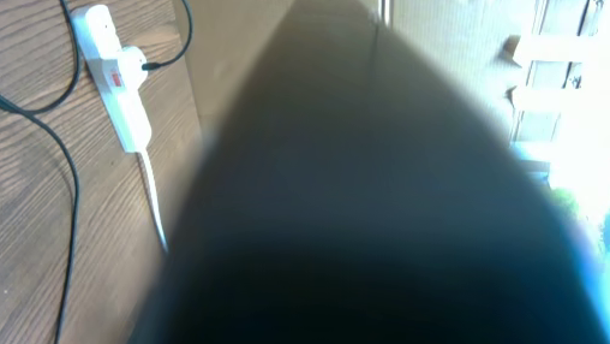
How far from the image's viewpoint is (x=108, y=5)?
549 mm

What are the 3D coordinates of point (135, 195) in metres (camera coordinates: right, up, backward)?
(-0.268, -0.037, -0.603)

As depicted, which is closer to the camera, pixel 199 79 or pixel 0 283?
pixel 0 283

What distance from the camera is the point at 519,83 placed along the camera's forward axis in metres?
0.87

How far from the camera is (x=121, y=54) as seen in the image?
0.50m

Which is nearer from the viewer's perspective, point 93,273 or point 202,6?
point 93,273

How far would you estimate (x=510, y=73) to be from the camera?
0.86 metres

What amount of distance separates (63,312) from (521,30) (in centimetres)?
93.0

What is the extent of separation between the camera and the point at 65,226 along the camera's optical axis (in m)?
0.44

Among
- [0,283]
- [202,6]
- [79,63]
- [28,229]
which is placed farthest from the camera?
[202,6]

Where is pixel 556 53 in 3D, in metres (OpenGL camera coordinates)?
(0.528, 0.249, -0.832)

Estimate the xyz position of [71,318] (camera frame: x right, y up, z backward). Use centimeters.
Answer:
(-27.3, -17.0, -44.2)

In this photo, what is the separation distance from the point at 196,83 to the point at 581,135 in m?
0.91

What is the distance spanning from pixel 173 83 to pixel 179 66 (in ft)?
0.20

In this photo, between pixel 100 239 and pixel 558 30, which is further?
pixel 558 30

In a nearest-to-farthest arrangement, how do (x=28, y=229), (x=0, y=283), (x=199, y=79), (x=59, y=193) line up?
(x=0, y=283)
(x=28, y=229)
(x=59, y=193)
(x=199, y=79)

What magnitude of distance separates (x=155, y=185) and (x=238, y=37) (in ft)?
1.21

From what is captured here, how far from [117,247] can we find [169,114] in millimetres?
299

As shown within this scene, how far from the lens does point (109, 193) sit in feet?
1.75

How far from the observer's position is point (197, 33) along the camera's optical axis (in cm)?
82.6

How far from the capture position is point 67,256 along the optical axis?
1.441 feet

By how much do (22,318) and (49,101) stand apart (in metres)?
0.23

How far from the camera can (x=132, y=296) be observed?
0.58 m
